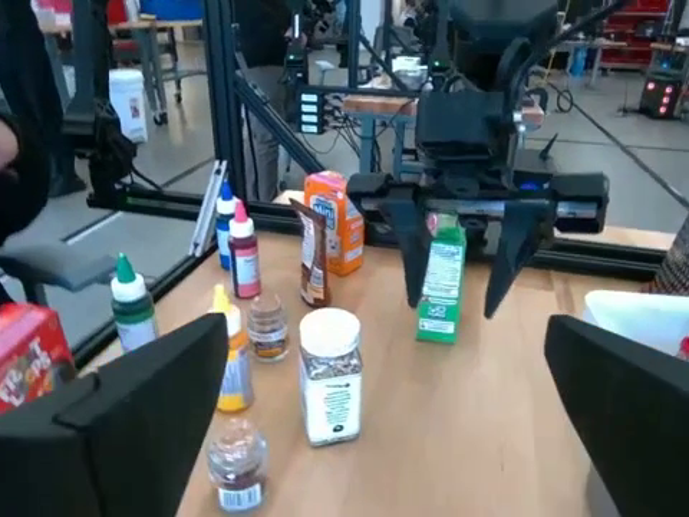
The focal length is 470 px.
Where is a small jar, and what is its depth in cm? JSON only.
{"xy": [237, 453], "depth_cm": 30.3}
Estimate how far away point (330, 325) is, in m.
0.344
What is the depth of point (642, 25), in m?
5.065
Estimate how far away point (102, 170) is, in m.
0.786
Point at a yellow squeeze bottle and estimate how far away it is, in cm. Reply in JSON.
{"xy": [237, 394], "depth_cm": 39.7}
